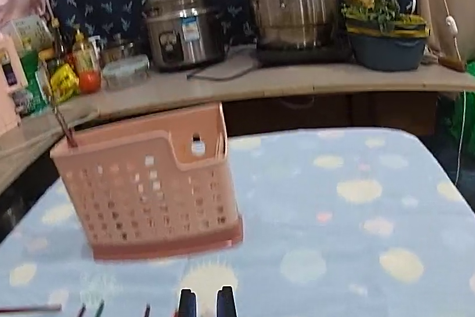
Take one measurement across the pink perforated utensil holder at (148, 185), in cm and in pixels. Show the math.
Real size ≈ 15.9 cm
Edge pixels: (134, 118), (158, 256)
Apparent size = sqrt((158 - 134)^2 + (256 - 118)^2) = 140 px
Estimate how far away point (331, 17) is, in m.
0.880
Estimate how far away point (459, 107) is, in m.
0.829
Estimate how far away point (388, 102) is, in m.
0.850
